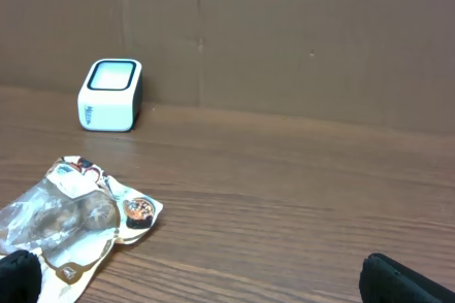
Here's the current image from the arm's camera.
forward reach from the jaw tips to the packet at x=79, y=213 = 19.8 centimetres
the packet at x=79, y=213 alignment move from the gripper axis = left: 12.1 centimetres, then down: 12.6 centimetres
